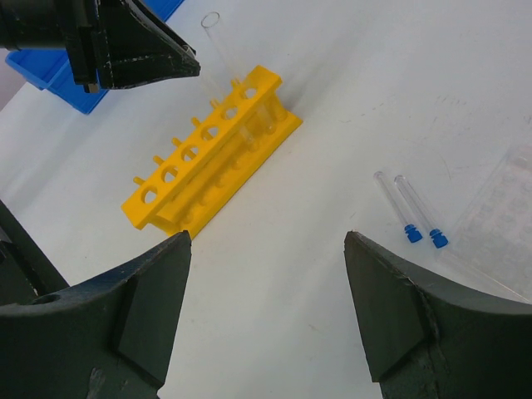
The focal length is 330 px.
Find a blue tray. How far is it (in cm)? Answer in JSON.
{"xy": [45, 68], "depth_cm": 66.5}
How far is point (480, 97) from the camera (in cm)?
36.8
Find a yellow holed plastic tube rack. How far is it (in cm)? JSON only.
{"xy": [193, 183], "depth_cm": 40.0}
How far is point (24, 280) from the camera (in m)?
0.498
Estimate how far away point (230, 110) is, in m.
0.375
